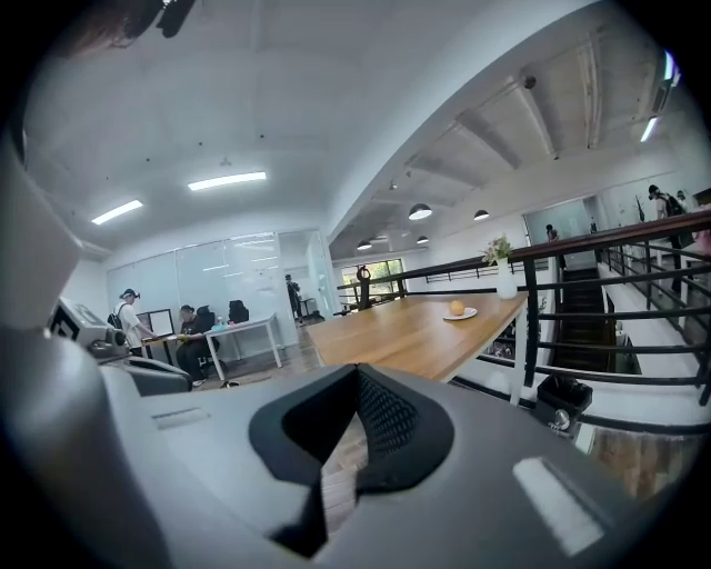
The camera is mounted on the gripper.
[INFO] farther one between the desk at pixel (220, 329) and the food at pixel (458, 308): The desk
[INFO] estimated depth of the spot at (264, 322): 2.25 metres
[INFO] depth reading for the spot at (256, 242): 3.15 metres
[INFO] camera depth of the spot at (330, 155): 2.69 metres
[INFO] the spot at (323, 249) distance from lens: 3.70 metres
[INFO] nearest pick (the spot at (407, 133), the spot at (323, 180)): The spot at (407, 133)
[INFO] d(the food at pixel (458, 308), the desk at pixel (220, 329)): 2.80 metres
